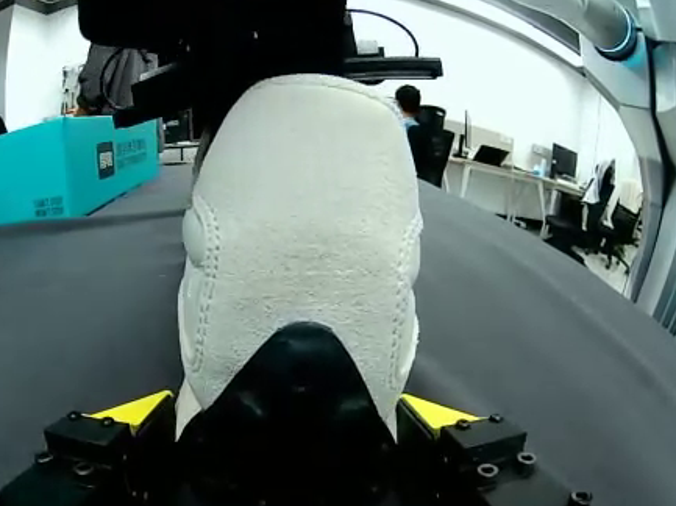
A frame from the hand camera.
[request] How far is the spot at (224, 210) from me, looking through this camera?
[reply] 7.8 centimeters.
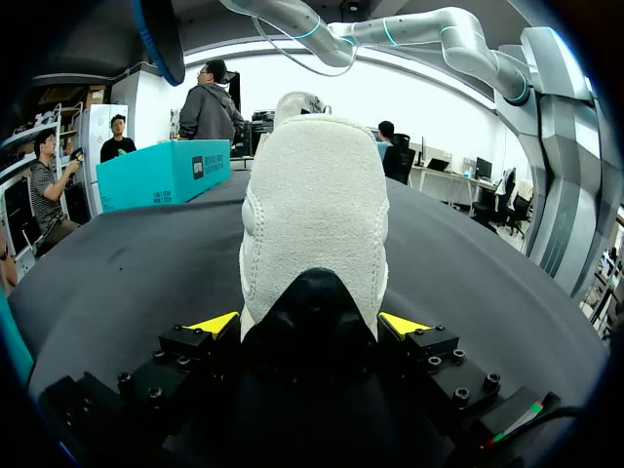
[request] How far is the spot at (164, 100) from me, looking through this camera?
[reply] 228.1 centimeters.
